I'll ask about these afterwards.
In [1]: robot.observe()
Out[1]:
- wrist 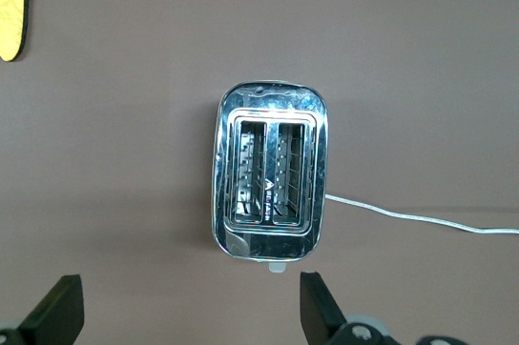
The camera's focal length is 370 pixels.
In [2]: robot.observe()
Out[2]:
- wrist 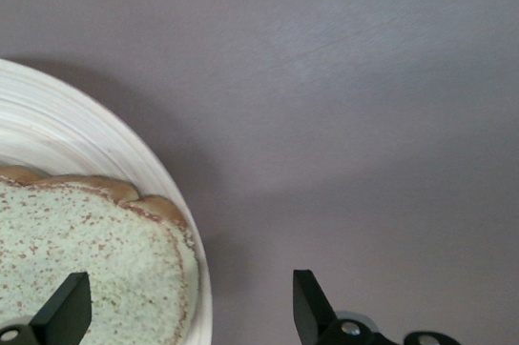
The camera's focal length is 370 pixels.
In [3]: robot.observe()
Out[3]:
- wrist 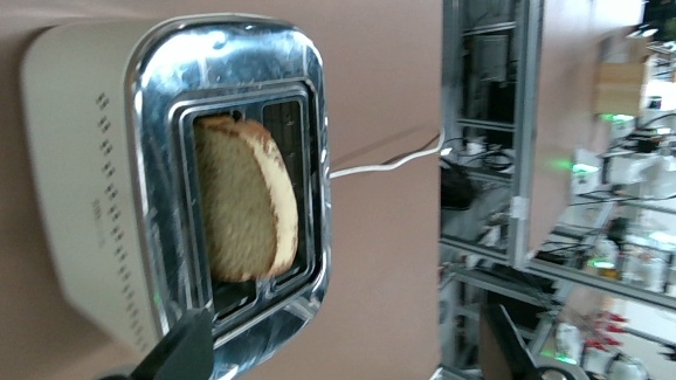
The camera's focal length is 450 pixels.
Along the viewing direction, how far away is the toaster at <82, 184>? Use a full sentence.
Seen from the camera, the toaster at <82, 184> lies at a depth of 28.3 cm.
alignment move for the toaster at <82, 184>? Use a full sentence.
Pointing the fingers straight at the toaster at <82, 184> calls for a shift of 17.4 cm left and 2.4 cm up.
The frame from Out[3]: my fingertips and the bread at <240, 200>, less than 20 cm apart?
Yes
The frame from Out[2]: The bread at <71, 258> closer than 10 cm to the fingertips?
Yes
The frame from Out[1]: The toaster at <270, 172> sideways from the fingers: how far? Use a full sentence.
Lining my fingers up with the toaster at <270, 172> takes a sideways move of 8.8 cm right.
